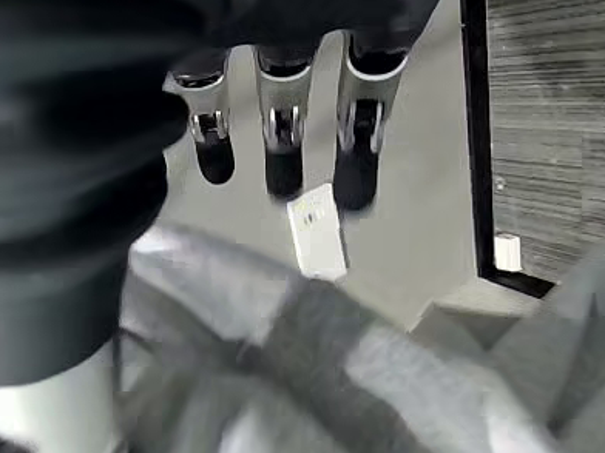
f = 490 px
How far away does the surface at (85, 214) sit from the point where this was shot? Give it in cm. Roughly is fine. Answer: Around 6cm.
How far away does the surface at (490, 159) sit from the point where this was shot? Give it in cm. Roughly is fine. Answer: Around 99cm.
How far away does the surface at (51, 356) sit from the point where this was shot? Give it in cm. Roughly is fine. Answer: Around 7cm.
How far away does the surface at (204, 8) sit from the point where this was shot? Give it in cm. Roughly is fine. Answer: Around 7cm.
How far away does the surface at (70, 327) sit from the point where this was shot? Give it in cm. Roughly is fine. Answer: Around 7cm.
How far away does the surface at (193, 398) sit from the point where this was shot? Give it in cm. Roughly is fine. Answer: Around 12cm.
